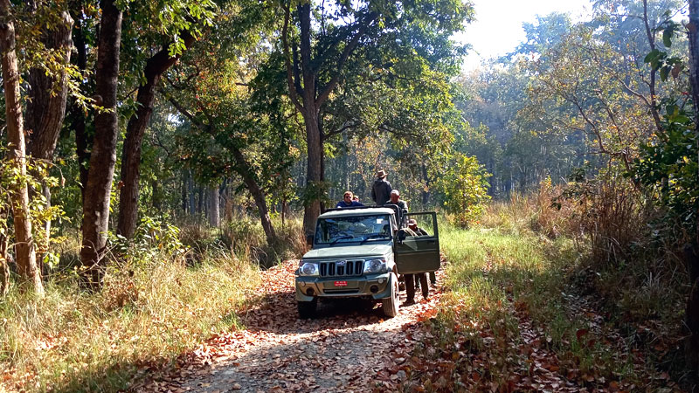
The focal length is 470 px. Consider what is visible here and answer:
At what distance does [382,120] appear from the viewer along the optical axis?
18422 mm

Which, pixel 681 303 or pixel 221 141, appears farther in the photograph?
pixel 221 141

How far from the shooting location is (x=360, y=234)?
8.46 metres

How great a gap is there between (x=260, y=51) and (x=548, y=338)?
1914 centimetres

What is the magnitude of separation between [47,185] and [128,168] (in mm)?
2361

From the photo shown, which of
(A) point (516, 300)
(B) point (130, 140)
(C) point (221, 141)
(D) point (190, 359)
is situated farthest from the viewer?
(C) point (221, 141)

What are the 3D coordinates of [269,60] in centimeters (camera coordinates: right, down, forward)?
(-285, -485, 1692)

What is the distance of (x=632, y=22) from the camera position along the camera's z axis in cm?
3738

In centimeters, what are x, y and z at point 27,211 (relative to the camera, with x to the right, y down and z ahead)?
(-490, 23, 722)

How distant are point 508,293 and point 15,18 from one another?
8.86 metres

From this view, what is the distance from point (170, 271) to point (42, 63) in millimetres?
3800

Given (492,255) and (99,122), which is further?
(492,255)

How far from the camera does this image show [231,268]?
10133 mm

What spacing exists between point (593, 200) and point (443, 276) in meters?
3.45

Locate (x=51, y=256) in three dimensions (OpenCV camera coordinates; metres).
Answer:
(-4.83, 0.97, 7.68)

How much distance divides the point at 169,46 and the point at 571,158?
4124 cm

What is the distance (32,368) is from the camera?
5363mm

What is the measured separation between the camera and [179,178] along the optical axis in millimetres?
36406

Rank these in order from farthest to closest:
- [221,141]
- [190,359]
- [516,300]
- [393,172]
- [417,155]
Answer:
[393,172]
[417,155]
[221,141]
[516,300]
[190,359]

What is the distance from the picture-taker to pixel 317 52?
16578 mm

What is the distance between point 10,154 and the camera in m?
7.14

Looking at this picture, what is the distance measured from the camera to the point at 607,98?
1491cm

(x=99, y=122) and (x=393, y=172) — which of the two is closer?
(x=99, y=122)
